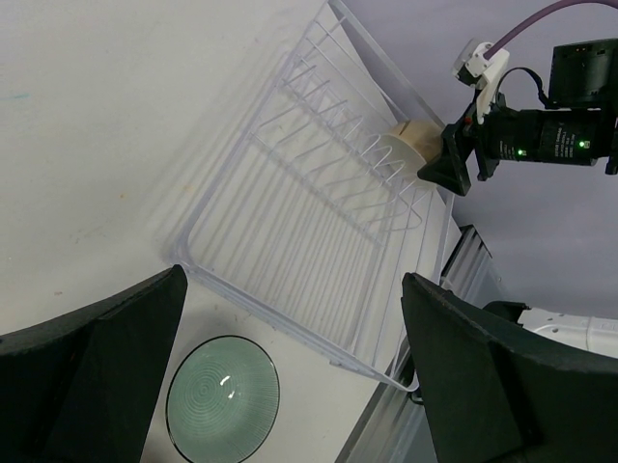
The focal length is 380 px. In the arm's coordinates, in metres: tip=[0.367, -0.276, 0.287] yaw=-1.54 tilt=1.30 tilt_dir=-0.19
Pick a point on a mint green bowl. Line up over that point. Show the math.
Mint green bowl: pixel (222, 407)
Spot straight below the gripper: (126, 326)
Gap right in the picture ≈ 0.101 m
Gap up in the picture ≈ -0.073 m
Picture right, in the arm's axes = (cos(yaw), sin(yaw)) = (cos(-1.54), sin(-1.54)) = (0.031, -1.000)
Picture up, in the arm's axes = (-sin(yaw), cos(yaw)) = (1.000, 0.031)
Move = gap right · picture right + gap up · picture up = 0.101 · (0.031, -1.000) + (-0.073) · (1.000, 0.031) = (-0.070, -0.103) m
Target = tip + move = (0.367, -0.276) + (-0.070, -0.103) = (0.297, -0.379) m
Length of the move = √((-0.070)² + (-0.103)²) = 0.125 m
Already lined up (within 0.02 m)? 0.125 ≥ 0.02, so no
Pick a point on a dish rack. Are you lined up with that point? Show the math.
Dish rack: pixel (305, 231)
Spot straight below the gripper: (126, 326)
Gap right in the picture ≈ 0.204 m
Gap up in the picture ≈ 0.142 m
Picture right, in the arm's axes = (cos(yaw), sin(yaw)) = (cos(-1.54), sin(-1.54)) = (0.031, -1.000)
Picture up, in the arm's axes = (-sin(yaw), cos(yaw)) = (1.000, 0.031)
Move = gap right · picture right + gap up · picture up = 0.204 · (0.031, -1.000) + 0.142 · (1.000, 0.031) = (0.148, -0.200) m
Target = tip + move = (0.367, -0.276) + (0.148, -0.200) = (0.515, -0.476) m
Length of the move = √(0.148² + (-0.200)²) = 0.249 m
Lined up (within 0.02 m)? 0.249 ≥ 0.02, so no
